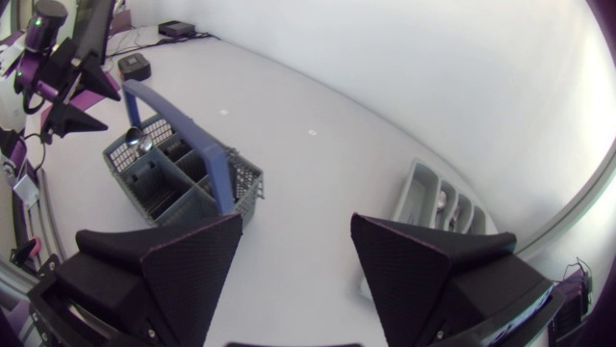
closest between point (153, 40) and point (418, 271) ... point (418, 271)
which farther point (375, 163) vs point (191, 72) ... point (191, 72)
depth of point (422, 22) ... 461 mm
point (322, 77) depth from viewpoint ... 751 mm
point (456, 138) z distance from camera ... 581 mm
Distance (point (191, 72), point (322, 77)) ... 469 mm
